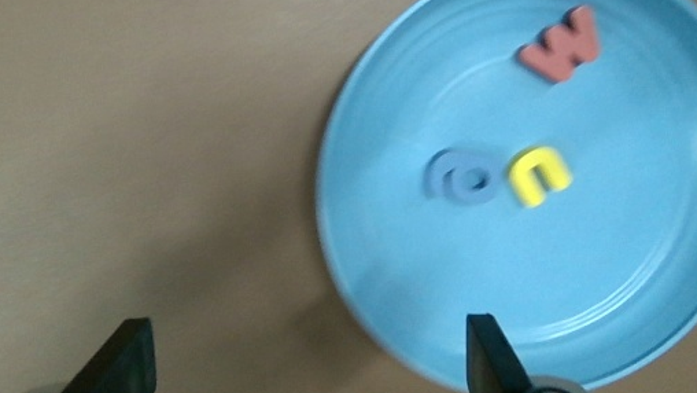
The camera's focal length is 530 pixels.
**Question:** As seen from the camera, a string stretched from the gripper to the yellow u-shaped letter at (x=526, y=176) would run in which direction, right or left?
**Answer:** Right.

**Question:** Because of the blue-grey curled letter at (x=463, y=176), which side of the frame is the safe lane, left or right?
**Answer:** Left.

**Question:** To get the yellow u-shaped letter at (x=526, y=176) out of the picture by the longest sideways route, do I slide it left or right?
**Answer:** Left.

